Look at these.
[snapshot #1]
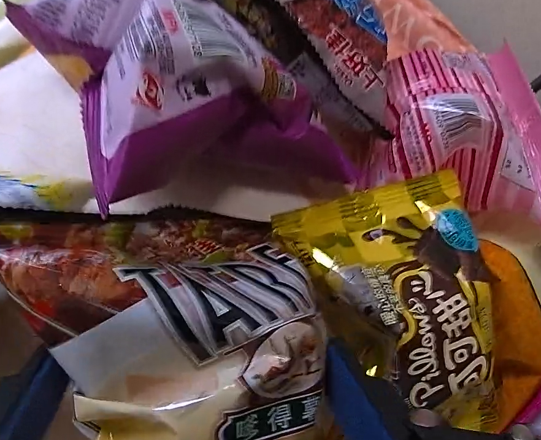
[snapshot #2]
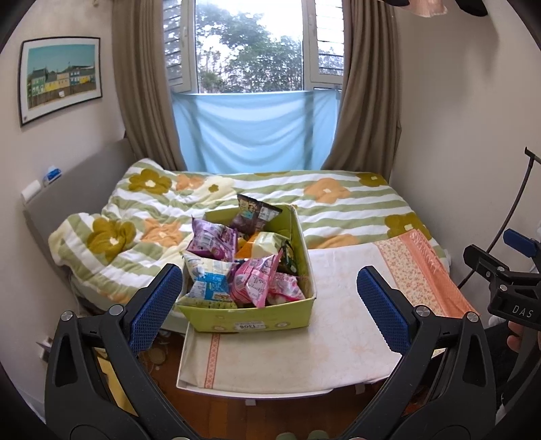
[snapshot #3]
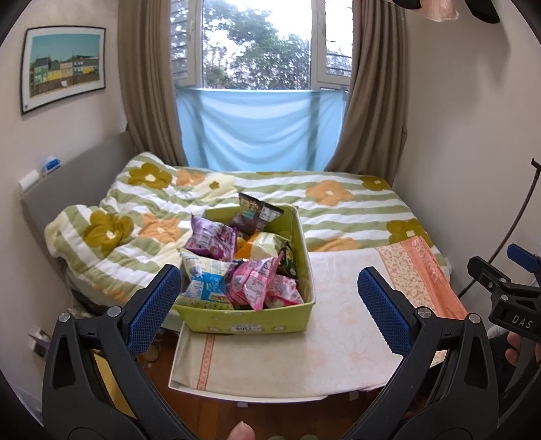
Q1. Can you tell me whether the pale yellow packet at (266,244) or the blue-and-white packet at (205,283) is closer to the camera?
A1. blue-and-white packet

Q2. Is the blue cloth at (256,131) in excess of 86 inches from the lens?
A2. no

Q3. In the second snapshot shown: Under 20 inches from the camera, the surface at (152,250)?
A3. no

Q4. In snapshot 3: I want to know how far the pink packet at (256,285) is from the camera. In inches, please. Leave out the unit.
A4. 13.6

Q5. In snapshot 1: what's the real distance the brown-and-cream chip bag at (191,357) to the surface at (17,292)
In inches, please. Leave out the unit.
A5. 1.8

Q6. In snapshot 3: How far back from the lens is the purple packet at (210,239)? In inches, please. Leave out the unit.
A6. 16.5

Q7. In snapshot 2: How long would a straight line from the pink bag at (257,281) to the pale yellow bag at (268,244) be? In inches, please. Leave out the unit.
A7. 4.7

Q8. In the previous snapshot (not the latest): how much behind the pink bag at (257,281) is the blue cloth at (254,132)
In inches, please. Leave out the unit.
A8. 48.9

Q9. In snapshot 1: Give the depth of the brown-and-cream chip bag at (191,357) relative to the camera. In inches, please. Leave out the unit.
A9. 3.3

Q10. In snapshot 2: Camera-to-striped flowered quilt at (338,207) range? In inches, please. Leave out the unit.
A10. 43.7

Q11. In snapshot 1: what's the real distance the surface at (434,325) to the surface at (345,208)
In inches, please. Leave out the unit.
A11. 2.3

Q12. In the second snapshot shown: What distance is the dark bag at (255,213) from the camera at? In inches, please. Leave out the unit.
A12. 20.2

